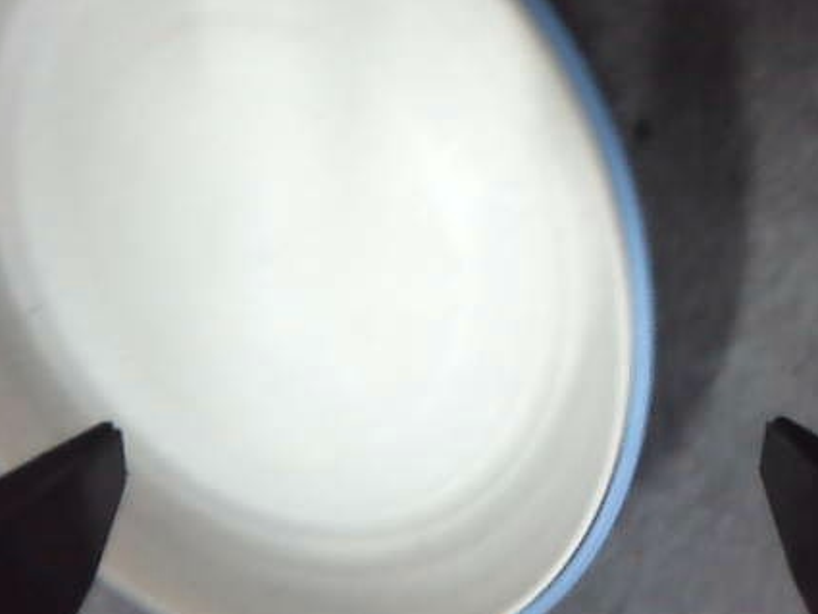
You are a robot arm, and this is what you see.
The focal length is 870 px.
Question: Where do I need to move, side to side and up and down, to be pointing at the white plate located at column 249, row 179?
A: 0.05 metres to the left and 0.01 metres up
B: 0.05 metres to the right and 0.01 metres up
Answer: A

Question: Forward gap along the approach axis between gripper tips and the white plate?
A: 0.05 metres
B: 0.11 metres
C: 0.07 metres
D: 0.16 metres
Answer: B

